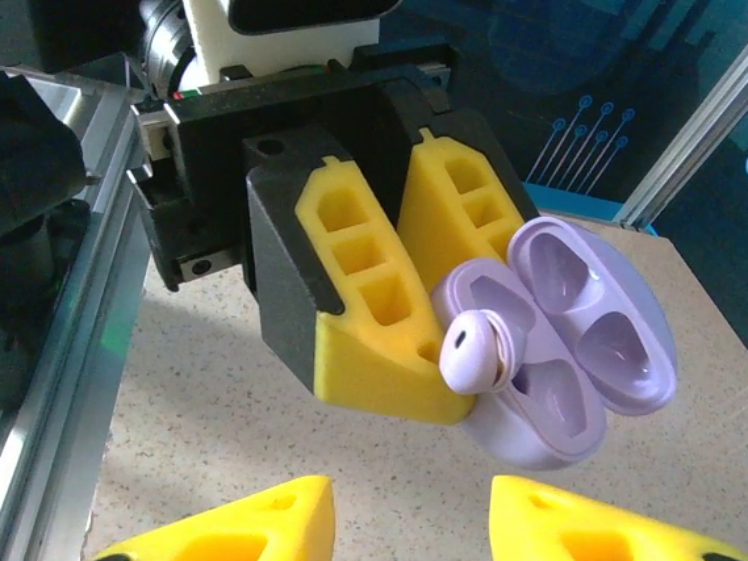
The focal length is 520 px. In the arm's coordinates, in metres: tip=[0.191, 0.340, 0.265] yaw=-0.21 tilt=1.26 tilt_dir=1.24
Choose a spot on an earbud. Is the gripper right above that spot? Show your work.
Earbud: at (483, 354)
Going straight down, the gripper lands: below the picture
Offset right in the picture ≈ 0.006 m
Offset up in the picture ≈ 0.019 m
Picture right, in the arm's axes = (cos(yaw), sin(yaw)) = (cos(-0.21), sin(-0.21)) = (0.978, -0.208)
Picture up, in the arm's axes = (-sin(yaw), cos(yaw)) = (0.208, 0.978)
Move = offset right * picture right + offset up * picture up = 0.006 * (0.978, -0.208) + 0.019 * (0.208, 0.978) = (0.010, 0.017) m
Goal = tip + move = (0.191, 0.340) + (0.010, 0.017) = (0.201, 0.357) m
Length of the move = sqrt(0.010^2 + 0.017^2) = 0.01972 m
Lined up (within 0.02 m)? 0.01972 < 0.02, so yes
